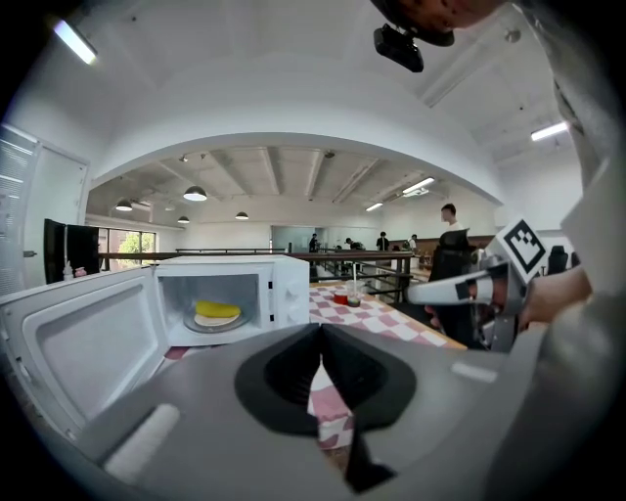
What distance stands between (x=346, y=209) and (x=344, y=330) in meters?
4.919

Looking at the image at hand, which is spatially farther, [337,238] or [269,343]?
[337,238]

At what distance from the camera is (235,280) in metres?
0.582

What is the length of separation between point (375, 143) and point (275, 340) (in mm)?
1776

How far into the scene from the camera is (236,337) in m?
0.371

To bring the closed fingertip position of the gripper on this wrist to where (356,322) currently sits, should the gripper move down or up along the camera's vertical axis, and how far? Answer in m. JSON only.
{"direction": "down", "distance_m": 0.239}

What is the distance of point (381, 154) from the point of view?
1.369 m

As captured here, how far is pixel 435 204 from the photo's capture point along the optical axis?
11.925 ft

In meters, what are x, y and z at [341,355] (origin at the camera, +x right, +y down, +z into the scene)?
(0.017, 0.063, 0.079)

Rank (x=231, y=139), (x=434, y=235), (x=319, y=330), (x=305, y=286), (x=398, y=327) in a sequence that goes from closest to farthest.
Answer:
(x=319, y=330)
(x=305, y=286)
(x=398, y=327)
(x=231, y=139)
(x=434, y=235)

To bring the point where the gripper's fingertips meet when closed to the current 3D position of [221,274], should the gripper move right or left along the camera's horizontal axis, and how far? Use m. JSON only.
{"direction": "left", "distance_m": 0.247}

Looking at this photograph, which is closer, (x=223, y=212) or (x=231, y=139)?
(x=231, y=139)

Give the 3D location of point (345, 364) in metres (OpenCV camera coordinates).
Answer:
(0.019, 0.067, 0.075)

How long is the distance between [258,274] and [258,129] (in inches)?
55.89

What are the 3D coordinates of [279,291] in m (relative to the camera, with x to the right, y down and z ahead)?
(-0.095, 0.105, 0.385)

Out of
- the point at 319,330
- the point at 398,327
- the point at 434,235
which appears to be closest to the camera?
the point at 319,330

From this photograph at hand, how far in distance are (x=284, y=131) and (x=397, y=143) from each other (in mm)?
1212

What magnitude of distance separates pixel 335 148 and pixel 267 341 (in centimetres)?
172.1

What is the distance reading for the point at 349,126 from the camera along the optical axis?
1.207 metres

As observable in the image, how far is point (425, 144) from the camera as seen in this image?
1352 millimetres

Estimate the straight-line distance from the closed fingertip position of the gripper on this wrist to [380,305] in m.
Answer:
0.707

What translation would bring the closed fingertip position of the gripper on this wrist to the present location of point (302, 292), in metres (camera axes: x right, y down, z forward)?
(-0.042, 0.060, 0.301)

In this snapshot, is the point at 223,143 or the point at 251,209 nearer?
the point at 223,143

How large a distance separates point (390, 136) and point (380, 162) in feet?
5.829

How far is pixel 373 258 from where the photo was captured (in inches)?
61.06

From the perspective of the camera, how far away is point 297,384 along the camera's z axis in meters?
0.073

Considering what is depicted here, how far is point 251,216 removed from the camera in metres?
4.170
